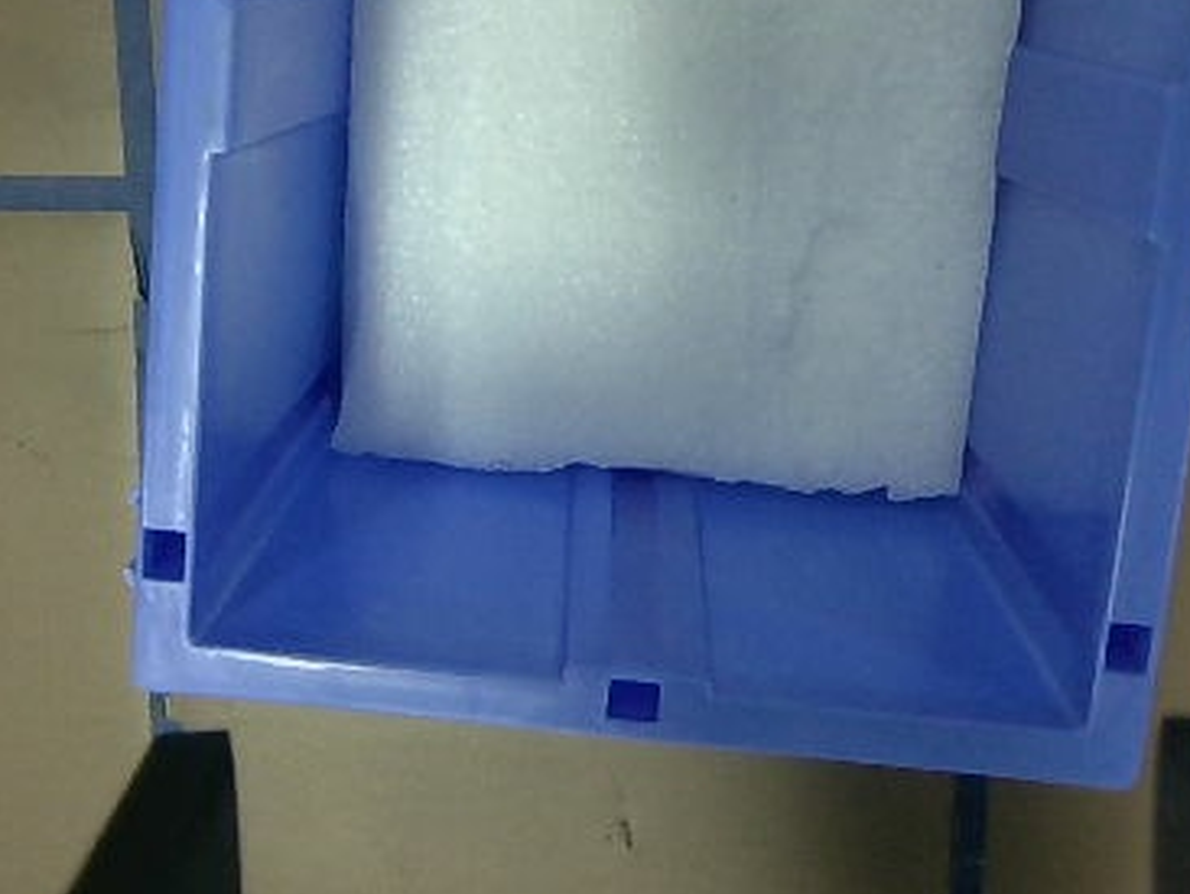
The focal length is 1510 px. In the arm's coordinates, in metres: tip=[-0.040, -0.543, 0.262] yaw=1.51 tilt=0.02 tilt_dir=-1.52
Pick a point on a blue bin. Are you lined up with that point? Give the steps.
Blue bin: at (973, 632)
Spot straight below the gripper: (642, 339)
Offset right in the picture ≈ 0.072 m
Offset up in the picture ≈ -0.056 m
Picture right, in the arm's axes = (cos(yaw), sin(yaw)) = (cos(1.51), sin(1.51)) = (0.061, 0.998)
Picture up, in the arm's axes = (-sin(yaw), cos(yaw)) = (-0.998, 0.061)
Move = offset right · picture right + offset up · picture up = 0.072 · (0.061, 0.998) + (-0.056) · (-0.998, 0.061) = (0.060, 0.068) m
New position = tip + move = (-0.040, -0.543) + (0.060, 0.068) = (0.020, -0.475) m
Length of the move = √(0.060² + 0.068²) = 0.091 m
Lined up (within 0.02 m)? 0.091 ≥ 0.02, so no
